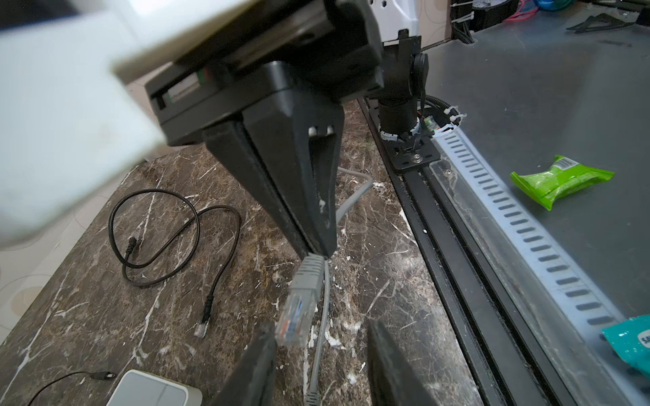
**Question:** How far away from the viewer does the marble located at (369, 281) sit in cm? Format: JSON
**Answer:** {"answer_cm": 26.9}

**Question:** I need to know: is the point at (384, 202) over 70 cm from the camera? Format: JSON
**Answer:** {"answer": false}

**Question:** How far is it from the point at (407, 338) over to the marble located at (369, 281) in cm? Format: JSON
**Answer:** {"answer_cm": 6.6}

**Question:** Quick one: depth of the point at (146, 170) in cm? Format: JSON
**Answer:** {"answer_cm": 66.1}

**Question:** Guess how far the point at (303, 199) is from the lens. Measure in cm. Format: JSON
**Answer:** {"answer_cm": 10.1}

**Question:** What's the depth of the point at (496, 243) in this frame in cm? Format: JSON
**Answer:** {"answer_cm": 25.0}

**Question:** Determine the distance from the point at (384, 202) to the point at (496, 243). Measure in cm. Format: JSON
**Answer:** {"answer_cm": 13.8}

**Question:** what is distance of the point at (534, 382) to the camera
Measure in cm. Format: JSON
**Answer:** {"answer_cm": 18.1}

